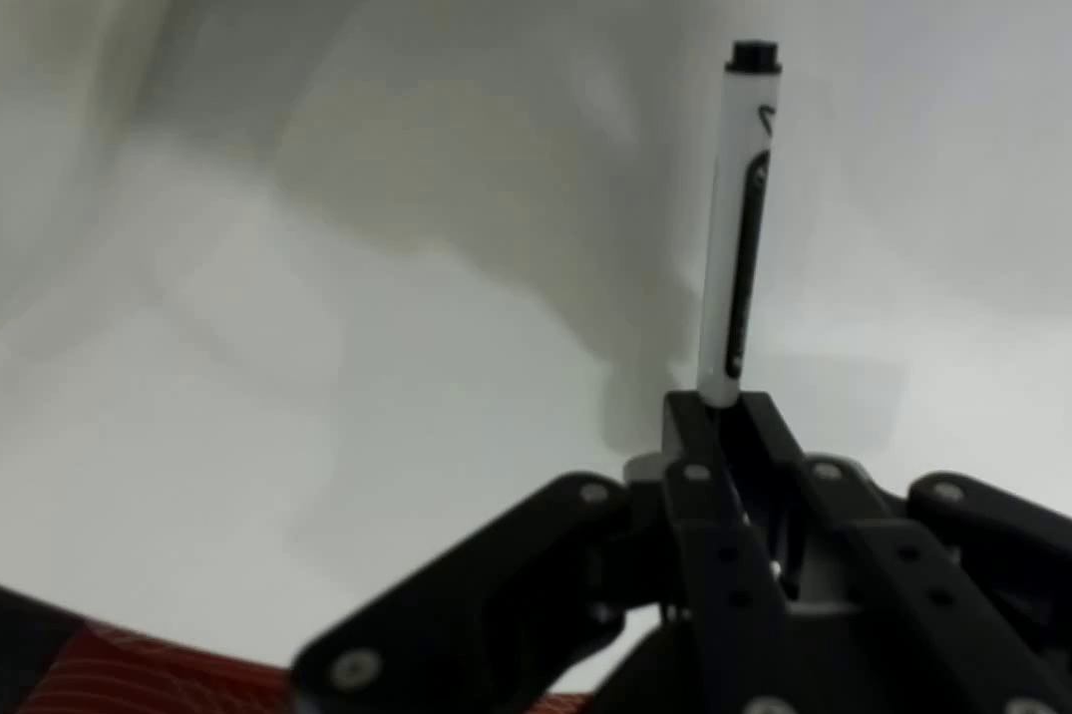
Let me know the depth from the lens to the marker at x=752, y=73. Close to 123 mm.
